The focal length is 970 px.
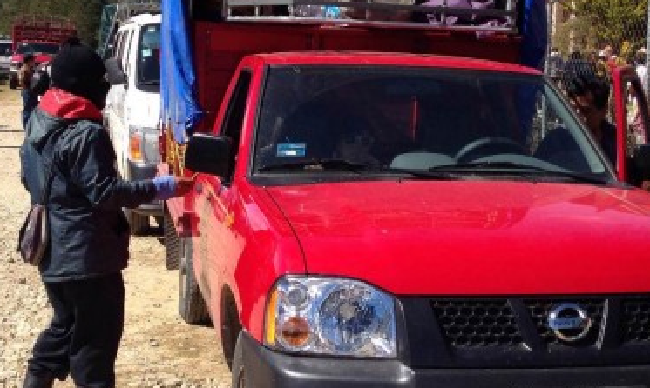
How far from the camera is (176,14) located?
593 cm

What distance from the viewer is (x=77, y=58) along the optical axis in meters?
4.47

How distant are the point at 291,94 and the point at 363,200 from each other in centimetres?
98

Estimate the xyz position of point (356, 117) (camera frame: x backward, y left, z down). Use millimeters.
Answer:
(-4407, -143, -350)

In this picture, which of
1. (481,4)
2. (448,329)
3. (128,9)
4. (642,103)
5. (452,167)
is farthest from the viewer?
(128,9)

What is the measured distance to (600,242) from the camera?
3.24 m

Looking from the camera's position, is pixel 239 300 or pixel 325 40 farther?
pixel 325 40

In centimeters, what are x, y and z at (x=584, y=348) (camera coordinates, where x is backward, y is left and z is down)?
(-305, -81, 48)

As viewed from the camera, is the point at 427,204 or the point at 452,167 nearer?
the point at 427,204

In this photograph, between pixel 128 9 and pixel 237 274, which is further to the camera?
pixel 128 9

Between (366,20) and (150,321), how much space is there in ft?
8.46

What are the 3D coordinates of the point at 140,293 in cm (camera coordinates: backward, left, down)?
(-746, 142, 76)

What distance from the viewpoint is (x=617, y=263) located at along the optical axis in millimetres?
3151

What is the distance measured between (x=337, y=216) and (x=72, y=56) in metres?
1.79

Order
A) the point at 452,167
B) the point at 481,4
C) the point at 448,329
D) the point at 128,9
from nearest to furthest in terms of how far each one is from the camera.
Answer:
the point at 448,329 < the point at 452,167 < the point at 481,4 < the point at 128,9

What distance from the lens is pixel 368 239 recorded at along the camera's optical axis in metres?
3.15

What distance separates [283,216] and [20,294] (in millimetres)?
4455

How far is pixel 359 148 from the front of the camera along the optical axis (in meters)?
4.30

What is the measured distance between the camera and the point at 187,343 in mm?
6216

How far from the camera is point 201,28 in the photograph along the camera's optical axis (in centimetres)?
596

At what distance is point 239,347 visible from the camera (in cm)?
345

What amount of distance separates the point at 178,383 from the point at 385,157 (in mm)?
2050

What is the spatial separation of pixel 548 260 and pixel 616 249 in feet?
0.87
